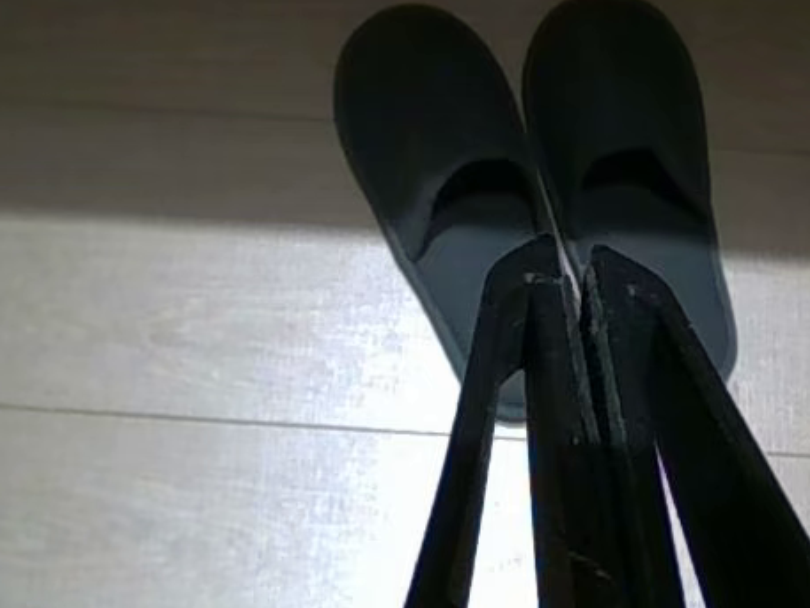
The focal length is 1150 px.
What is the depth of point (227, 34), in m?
0.742
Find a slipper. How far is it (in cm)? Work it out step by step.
Location: (610, 89)
Endpoints: (550, 200), (710, 177)
Span in the image = √((710 - 550)² + (200 - 177)²) = 162 px
Actual span ≈ 10.2 cm
Distance = focal length × actual span / span in the image = 1150 × 10.2 / 162 = 72.4 cm
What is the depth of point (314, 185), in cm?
71.4
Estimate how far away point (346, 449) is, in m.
0.666
